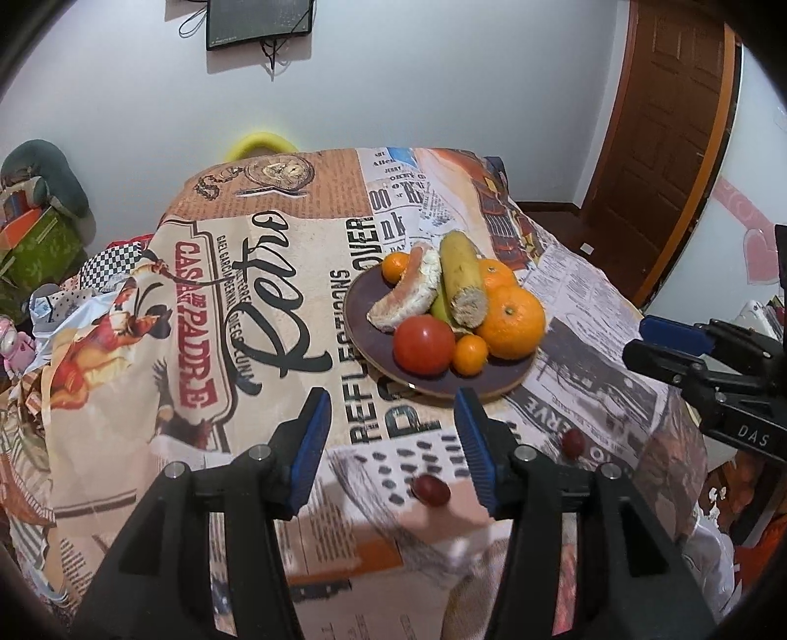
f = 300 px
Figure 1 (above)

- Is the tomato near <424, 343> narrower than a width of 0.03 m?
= no
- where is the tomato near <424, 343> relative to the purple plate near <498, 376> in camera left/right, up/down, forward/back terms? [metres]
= 0.068 left, then 0.033 up, then 0.026 back
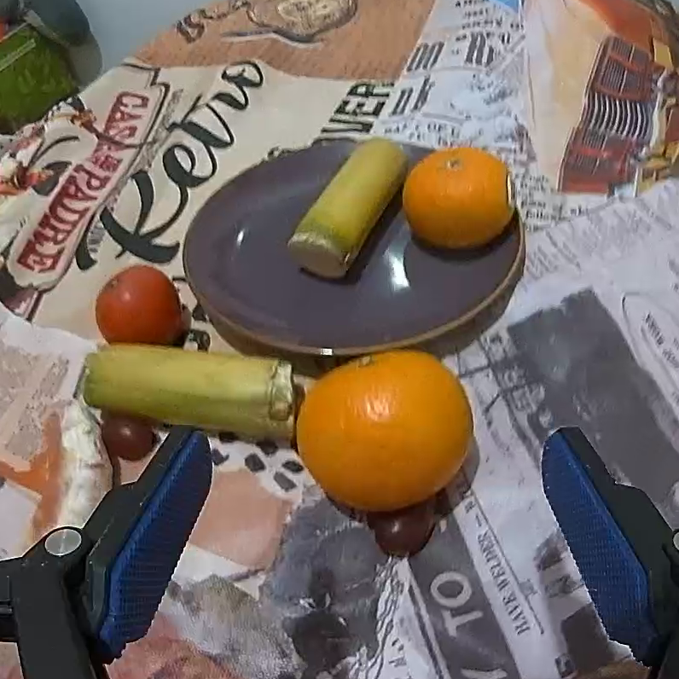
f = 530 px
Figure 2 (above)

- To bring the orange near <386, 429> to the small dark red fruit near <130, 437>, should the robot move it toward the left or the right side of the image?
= left
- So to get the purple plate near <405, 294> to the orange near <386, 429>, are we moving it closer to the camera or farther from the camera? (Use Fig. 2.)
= closer
